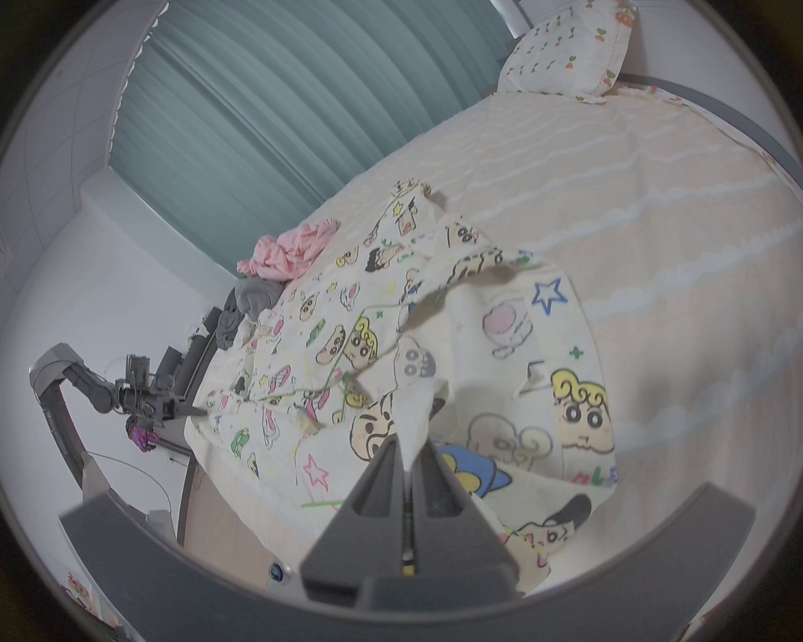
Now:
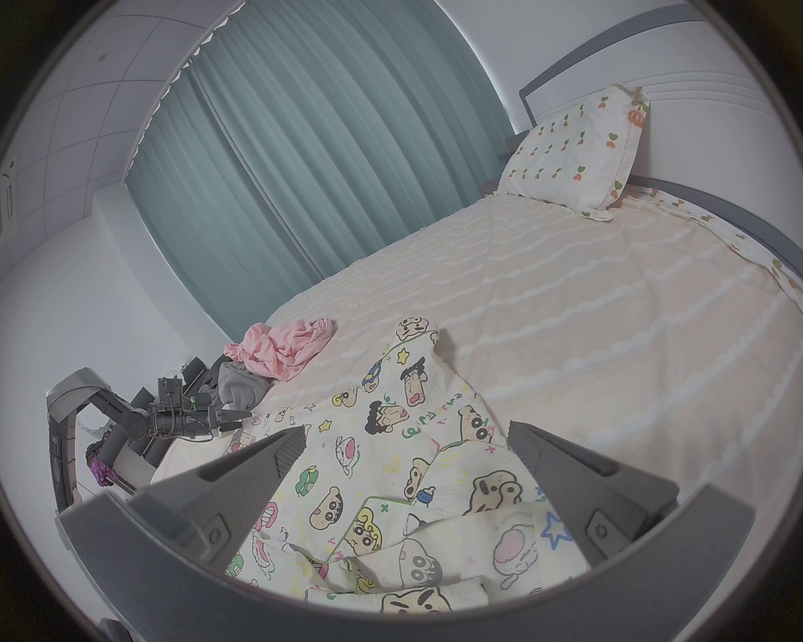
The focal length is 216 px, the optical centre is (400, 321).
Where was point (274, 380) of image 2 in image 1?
[287, 282]
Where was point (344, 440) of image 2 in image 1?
[348, 288]
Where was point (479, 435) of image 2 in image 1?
[465, 239]
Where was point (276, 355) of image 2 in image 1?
[286, 257]
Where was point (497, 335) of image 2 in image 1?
[484, 181]
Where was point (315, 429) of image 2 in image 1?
[323, 293]
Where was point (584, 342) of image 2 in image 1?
[564, 171]
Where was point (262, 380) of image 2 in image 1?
[275, 284]
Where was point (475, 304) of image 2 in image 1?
[466, 168]
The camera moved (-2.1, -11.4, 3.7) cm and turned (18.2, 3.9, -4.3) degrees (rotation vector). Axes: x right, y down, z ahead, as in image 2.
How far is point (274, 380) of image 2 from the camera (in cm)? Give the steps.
Match in image 1: (287, 282)
Lens distortion: too large to triangulate
Estimated depth ≈ 53.4 cm
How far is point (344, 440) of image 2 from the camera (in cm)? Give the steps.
Match in image 1: (348, 288)
Lens distortion: too large to triangulate
Estimated depth ≈ 25.7 cm
